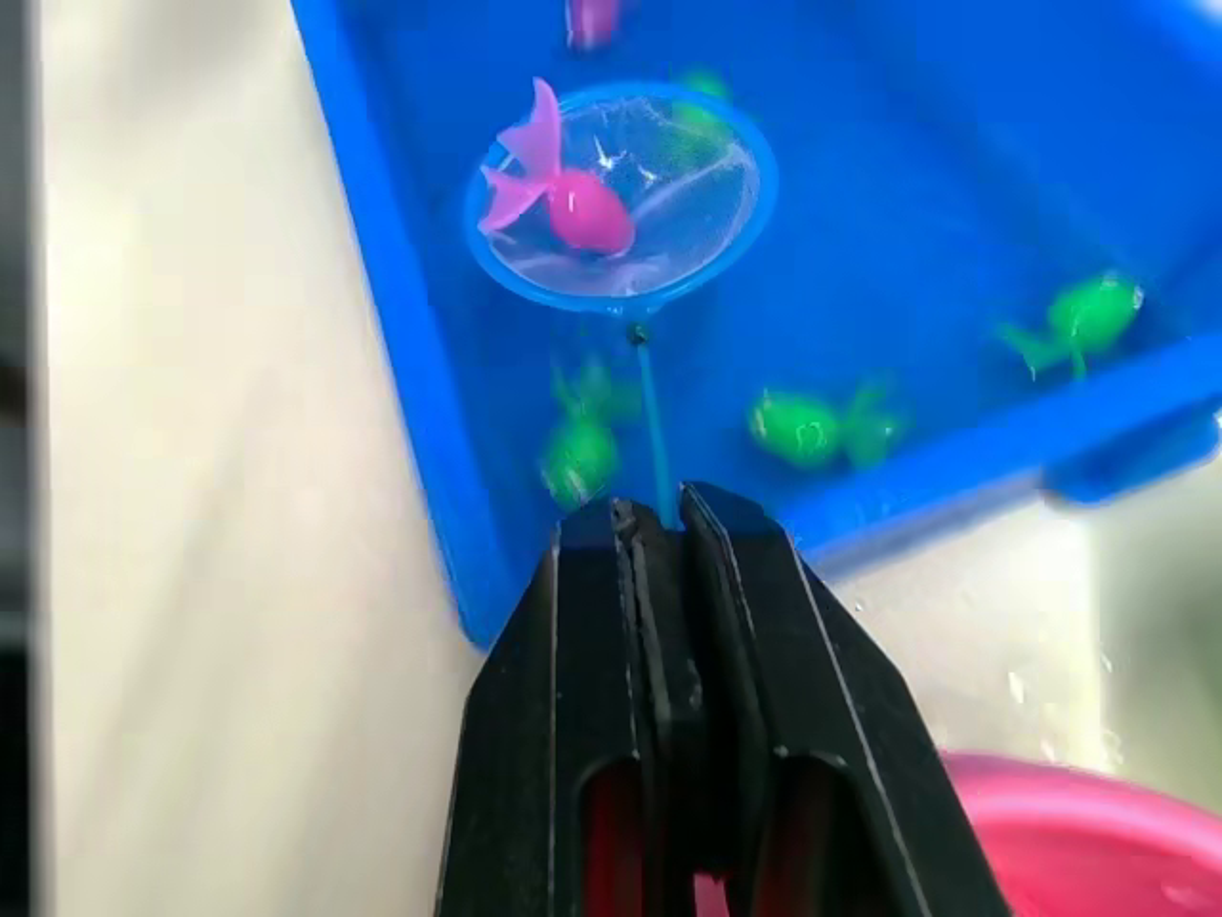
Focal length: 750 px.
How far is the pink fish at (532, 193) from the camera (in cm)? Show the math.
Physical span: about 2.7 cm
Edge pixels: (479, 227), (573, 169)
Span in the image = sqrt((573 - 479)^2 + (227 - 169)^2) = 110 px
Depth = focal length * physical span / span in the image = 750 * 2.7 / 110 = 18.4 cm
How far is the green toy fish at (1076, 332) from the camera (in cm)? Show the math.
Physical span: about 3.4 cm
Edge pixels: (1026, 360), (1143, 295)
Span in the image = sqrt((1143 - 1026)^2 + (360 - 295)^2) = 134 px
Depth = focal length * physical span / span in the image = 750 * 3.4 / 134 = 19.0 cm
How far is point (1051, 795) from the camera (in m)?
0.103
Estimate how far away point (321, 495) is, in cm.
22.8
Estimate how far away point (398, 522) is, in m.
0.218
